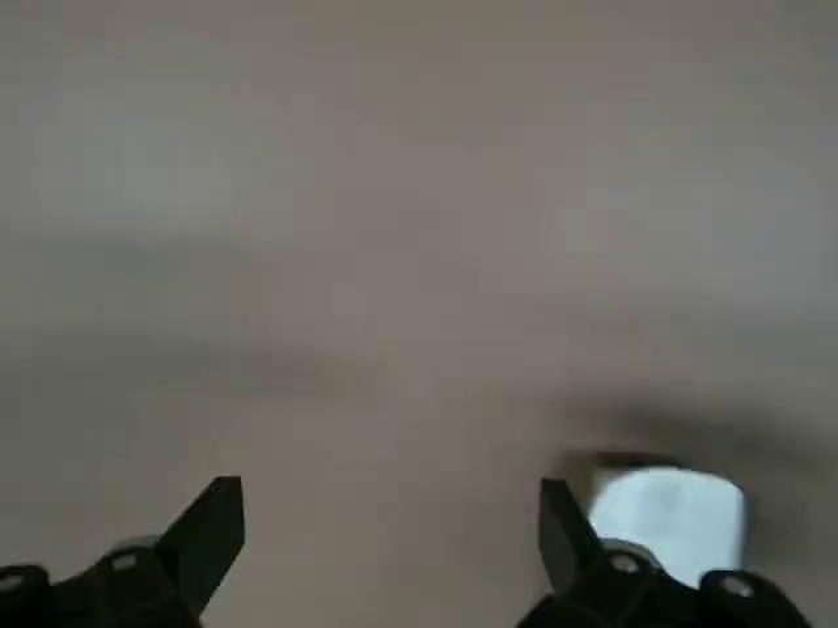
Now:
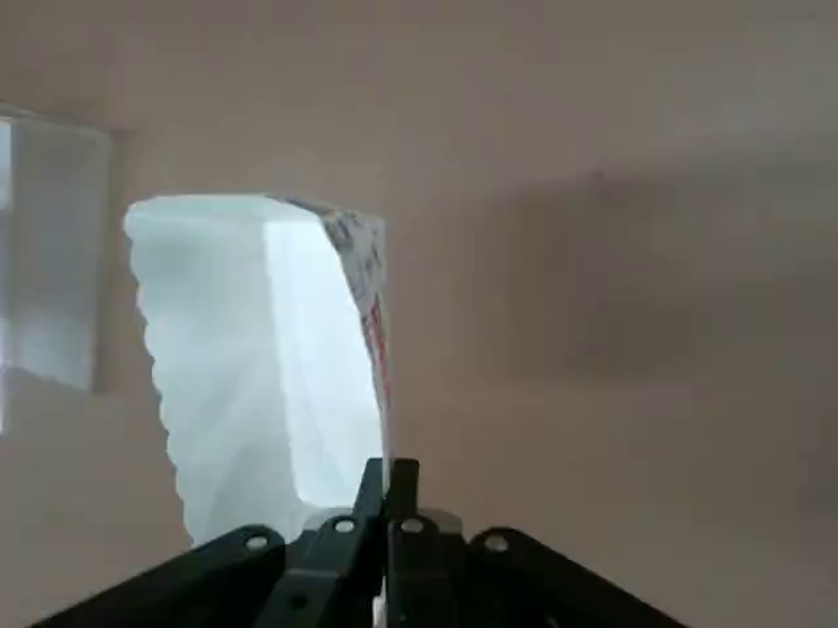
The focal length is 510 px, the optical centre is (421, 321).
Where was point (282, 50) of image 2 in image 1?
out of view
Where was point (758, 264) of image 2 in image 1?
[419, 285]
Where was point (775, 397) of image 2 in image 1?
[414, 407]
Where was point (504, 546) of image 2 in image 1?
on the gripper
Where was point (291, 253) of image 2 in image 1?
out of view
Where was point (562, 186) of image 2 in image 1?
[272, 168]
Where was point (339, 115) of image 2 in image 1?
[84, 37]
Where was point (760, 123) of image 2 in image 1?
[439, 165]
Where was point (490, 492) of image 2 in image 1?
[151, 445]
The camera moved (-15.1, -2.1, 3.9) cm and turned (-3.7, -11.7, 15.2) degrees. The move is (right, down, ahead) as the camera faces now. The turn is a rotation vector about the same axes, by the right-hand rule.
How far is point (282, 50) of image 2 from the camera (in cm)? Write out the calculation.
Match in image 1: out of view, so can't triangulate
Estimated depth ≈ 34.3 cm
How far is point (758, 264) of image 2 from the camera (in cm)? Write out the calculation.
Match in image 1: (419, 285)
Lens distortion: small
With the camera's turn undone = (419, 285) rotated by (3.7, 11.7, -15.2) degrees = (509, 239)
Shift in x = 509 − 758 = -249 px
Pixels from centre = 509 − 421 = 88 px
Depth = (focal length × move right − pixels from centre × move ahead) ÷ shift = (510 × (-15.1) − 88 × 3.9) ÷ (-249) = (-7701 − 343.2) ÷ (-249) = -8044.2 ÷ (-249) = 32.3 cm
